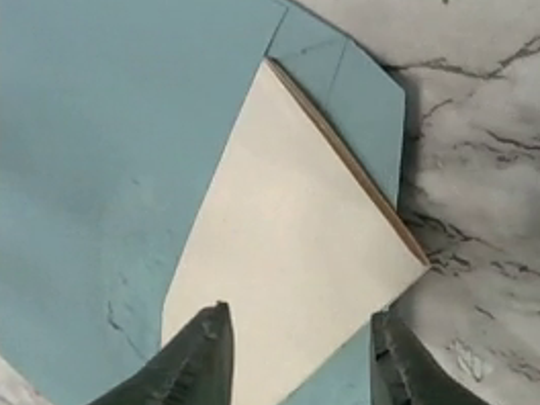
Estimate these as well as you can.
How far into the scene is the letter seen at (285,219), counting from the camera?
19.8cm
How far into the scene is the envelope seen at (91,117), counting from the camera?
23.7cm
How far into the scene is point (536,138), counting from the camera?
14.9cm
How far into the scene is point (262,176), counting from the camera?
19.8cm
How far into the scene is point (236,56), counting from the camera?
18.9cm
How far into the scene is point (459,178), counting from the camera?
16.4cm
